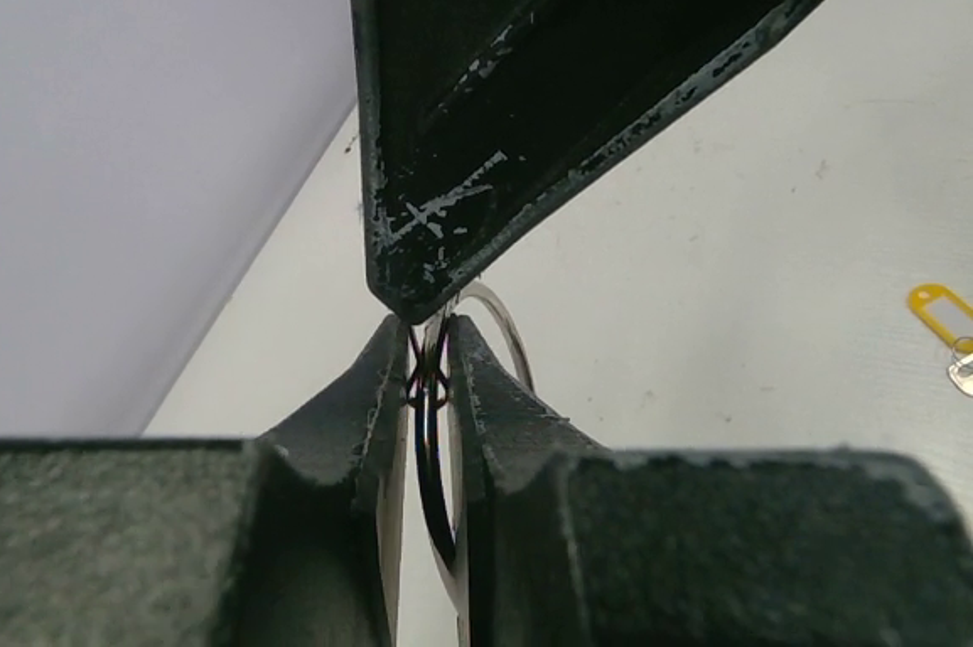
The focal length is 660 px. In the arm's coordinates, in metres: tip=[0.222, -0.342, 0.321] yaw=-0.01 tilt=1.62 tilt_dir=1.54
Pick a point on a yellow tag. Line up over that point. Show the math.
Yellow tag: at (933, 302)
Where the gripper would land: (699, 631)
Gap right in the picture ≈ 0.172 m
Gap up in the picture ≈ 0.150 m
Picture right, in the arm's axes = (cos(yaw), sin(yaw)) = (cos(-0.01), sin(-0.01)) = (1.000, -0.010)
Picture up, in the arm's axes = (-sin(yaw), cos(yaw)) = (0.010, 1.000)
Move = gap right × picture right + gap up × picture up = 0.172 × (1.000, -0.010) + 0.150 × (0.010, 1.000) = (0.173, 0.148) m
Target = tip + move = (0.222, -0.342) + (0.173, 0.148) = (0.395, -0.194) m
Length of the move = √(0.173² + 0.148²) = 0.228 m
Lined up to begin with (within 0.02 m)? 0.228 ≥ 0.02, so no
